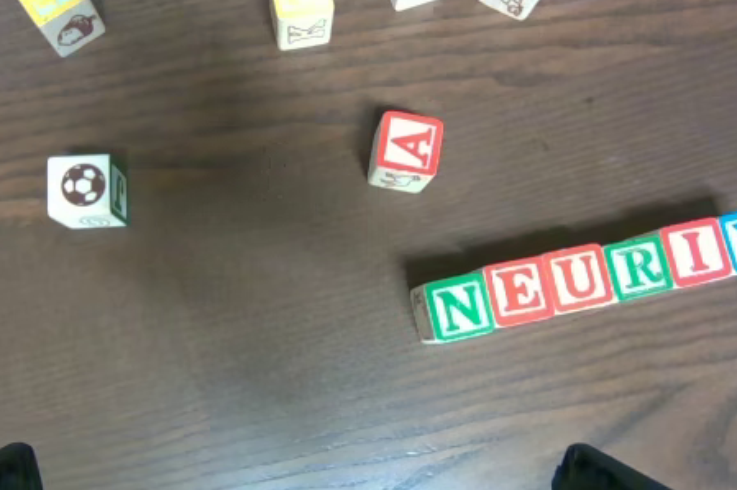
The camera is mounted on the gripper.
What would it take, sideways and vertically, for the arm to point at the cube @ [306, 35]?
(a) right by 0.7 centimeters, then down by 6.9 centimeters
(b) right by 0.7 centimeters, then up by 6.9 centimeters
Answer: (b) right by 0.7 centimeters, then up by 6.9 centimeters
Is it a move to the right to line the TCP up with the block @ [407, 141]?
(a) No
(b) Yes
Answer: (b) Yes
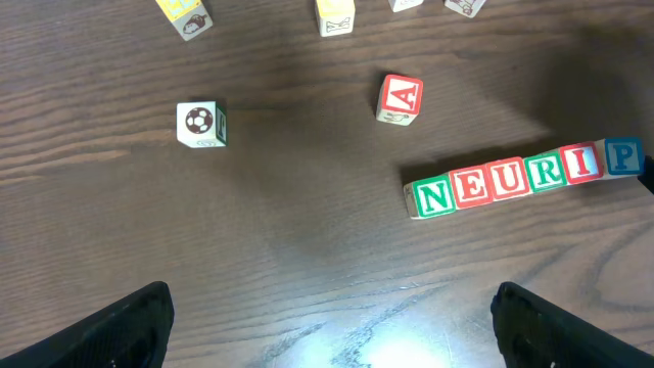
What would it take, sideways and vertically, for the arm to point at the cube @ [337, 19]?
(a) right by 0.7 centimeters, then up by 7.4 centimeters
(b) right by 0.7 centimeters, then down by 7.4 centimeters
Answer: (a) right by 0.7 centimeters, then up by 7.4 centimeters
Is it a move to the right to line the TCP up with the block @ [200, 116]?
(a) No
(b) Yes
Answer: (a) No
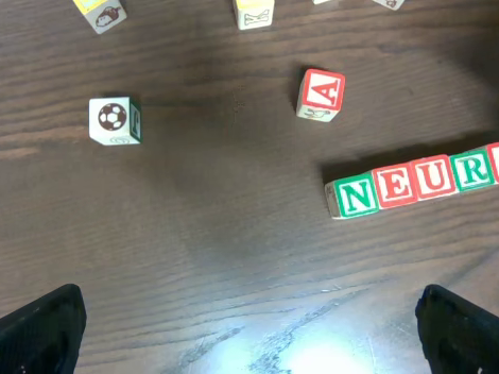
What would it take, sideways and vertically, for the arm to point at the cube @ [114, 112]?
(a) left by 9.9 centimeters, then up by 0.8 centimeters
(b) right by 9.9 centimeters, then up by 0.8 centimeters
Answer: (a) left by 9.9 centimeters, then up by 0.8 centimeters
